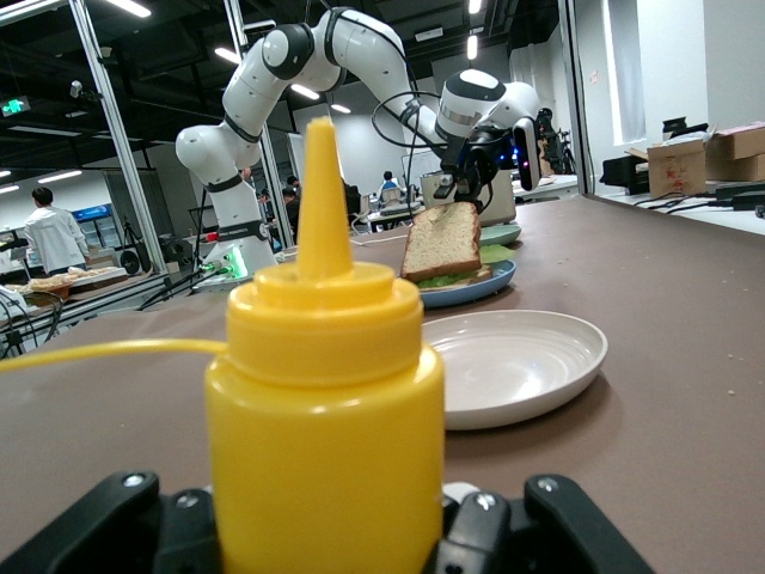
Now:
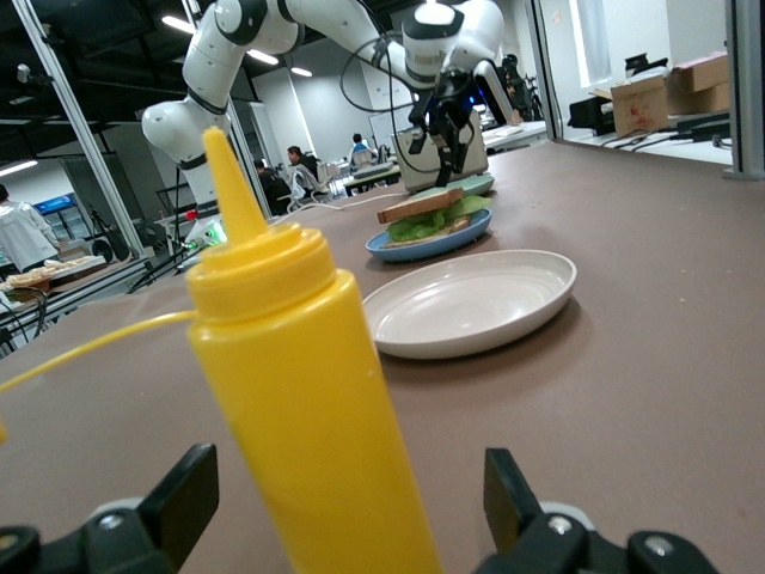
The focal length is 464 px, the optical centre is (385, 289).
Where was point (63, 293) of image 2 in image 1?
[81, 301]
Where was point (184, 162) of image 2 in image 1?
[212, 184]
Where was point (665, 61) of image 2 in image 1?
[705, 126]
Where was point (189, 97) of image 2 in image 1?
[225, 123]
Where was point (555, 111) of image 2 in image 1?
[587, 167]
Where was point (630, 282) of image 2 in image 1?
[667, 362]
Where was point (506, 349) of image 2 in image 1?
[521, 427]
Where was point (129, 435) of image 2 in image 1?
[95, 475]
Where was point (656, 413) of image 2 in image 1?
[705, 543]
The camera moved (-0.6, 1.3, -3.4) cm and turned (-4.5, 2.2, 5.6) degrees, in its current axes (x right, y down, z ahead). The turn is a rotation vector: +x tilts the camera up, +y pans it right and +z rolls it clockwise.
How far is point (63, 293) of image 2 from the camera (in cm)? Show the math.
Same point in image 1: (81, 301)
Lens distortion: small
Without the rotation = (81, 301) rotated by (4.5, -2.2, -5.6) degrees = (56, 296)
Disparity in x = 56 − 63 = -7 px, too small to triangulate
Estimated depth ≈ 162.9 cm
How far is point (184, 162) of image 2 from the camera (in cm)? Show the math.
Same point in image 1: (212, 184)
Lens distortion: small
Without the rotation = (212, 184) rotated by (4.5, -2.2, -5.6) degrees = (176, 162)
Disparity in x = 176 − 184 = -8 px, too small to triangulate
Estimated depth ≈ 112.3 cm
